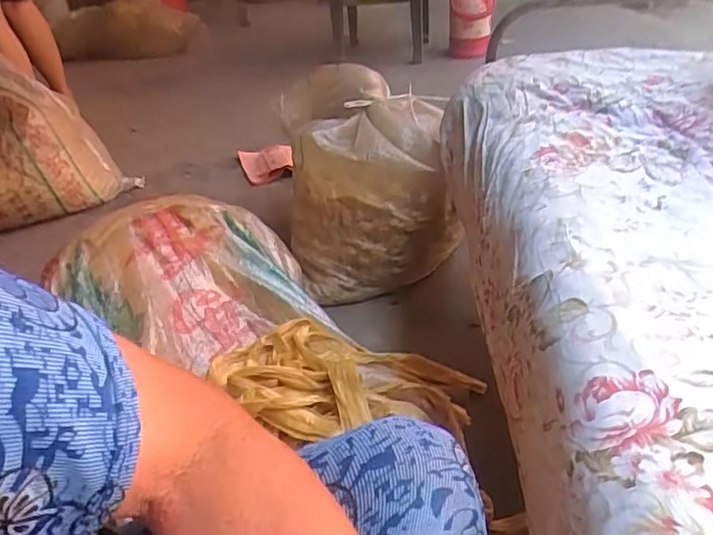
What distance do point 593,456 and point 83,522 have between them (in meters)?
0.32

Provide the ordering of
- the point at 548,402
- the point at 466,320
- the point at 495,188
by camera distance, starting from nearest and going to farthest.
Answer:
1. the point at 548,402
2. the point at 495,188
3. the point at 466,320

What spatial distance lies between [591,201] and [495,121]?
26.7 centimetres

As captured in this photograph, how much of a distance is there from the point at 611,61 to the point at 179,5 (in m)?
1.75

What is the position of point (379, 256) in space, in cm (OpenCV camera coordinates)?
(4.1, -1.9, 101.1)

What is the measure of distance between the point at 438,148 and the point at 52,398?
870 millimetres

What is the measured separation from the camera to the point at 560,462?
42.3cm

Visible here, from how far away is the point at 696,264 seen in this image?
52.7cm

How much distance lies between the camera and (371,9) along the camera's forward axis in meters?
2.63

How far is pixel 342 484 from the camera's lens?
0.28m

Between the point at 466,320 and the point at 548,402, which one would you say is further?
the point at 466,320

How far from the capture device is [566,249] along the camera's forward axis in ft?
1.89

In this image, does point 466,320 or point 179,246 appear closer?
point 179,246

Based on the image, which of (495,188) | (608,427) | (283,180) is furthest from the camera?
(283,180)

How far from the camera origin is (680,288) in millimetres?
499

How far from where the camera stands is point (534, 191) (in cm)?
67.9

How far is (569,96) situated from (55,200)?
3.535 ft

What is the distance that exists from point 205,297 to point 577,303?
562mm

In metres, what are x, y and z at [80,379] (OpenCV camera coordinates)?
(-0.095, 0.038, 0.199)

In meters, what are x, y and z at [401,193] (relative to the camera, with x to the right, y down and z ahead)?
(0.077, -0.127, 0.996)

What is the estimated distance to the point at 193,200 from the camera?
3.108ft

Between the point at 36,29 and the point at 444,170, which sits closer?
the point at 444,170

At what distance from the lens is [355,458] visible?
292 mm
